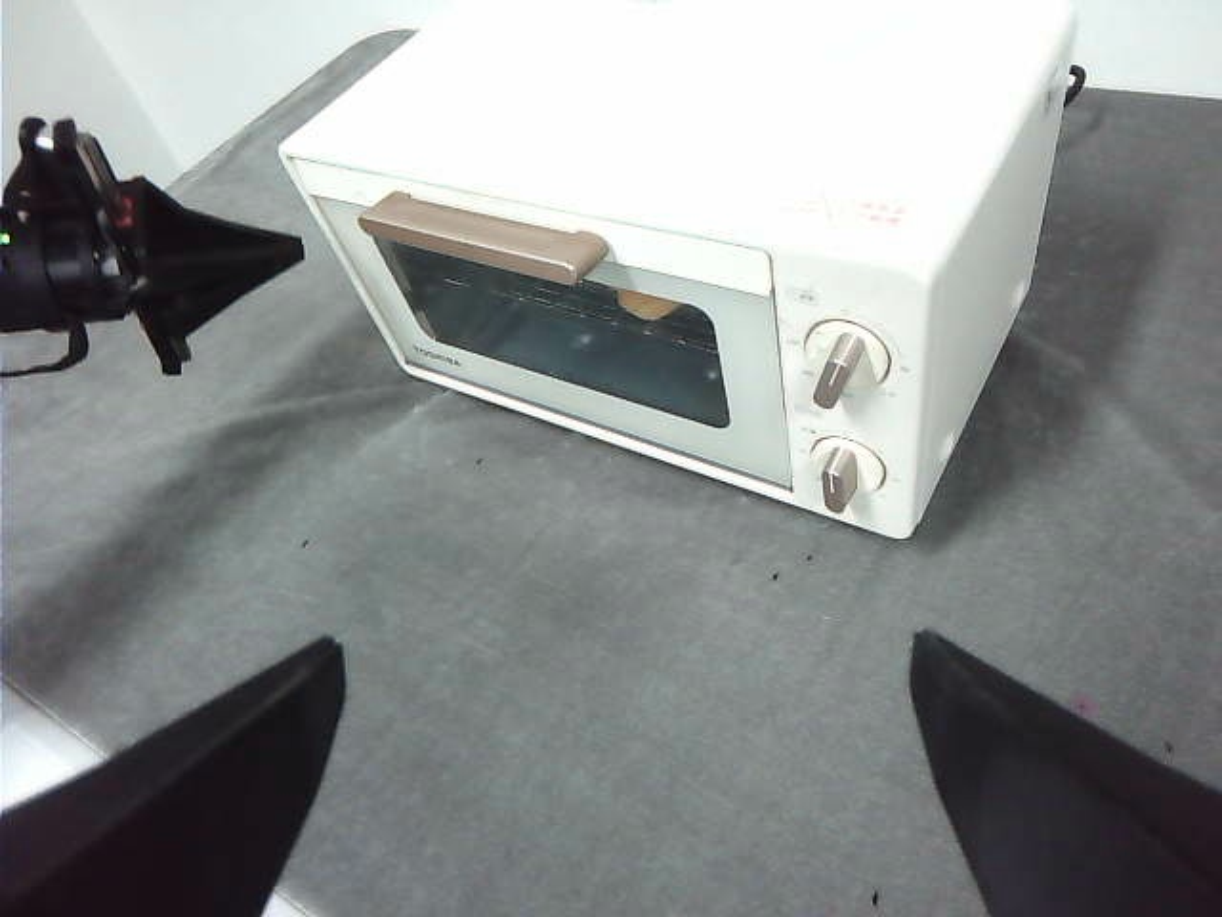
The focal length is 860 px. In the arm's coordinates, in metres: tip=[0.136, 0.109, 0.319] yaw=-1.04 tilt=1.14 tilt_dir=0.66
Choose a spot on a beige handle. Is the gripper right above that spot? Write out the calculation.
Beige handle: pixel (558, 256)
Spot straight below the gripper: below the image
Error right in the image ≈ -0.059 m
Error up in the image ≈ 0.263 m
Image right, in the arm's axes = (cos(yaw), sin(yaw)) = (cos(-1.04), sin(-1.04)) = (0.506, -0.862)
Image up, in the arm's axes = (-sin(yaw), cos(yaw)) = (0.862, 0.506)
Move = error right * image right + error up * image up = -0.059 * (0.506, -0.862) + 0.263 * (0.862, 0.506) = (0.197, 0.184) m
Goal = tip + move = (0.136, 0.109) + (0.197, 0.184) = (0.333, 0.293) m
Distance to move = sqrt(0.197^2 + 0.184^2) = 0.270 m
Lined up (within 0.02 m)? 0.270 >= 0.02, so no
